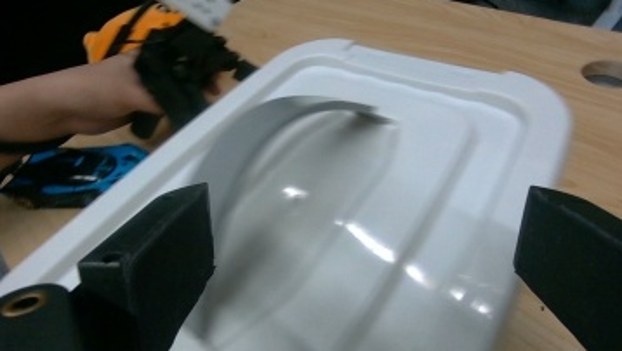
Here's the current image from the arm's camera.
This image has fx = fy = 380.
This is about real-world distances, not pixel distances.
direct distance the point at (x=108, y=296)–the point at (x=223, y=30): 59.7 centimeters
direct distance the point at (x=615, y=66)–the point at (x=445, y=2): 23.7 centimeters
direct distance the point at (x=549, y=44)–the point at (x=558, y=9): 158.1 centimeters
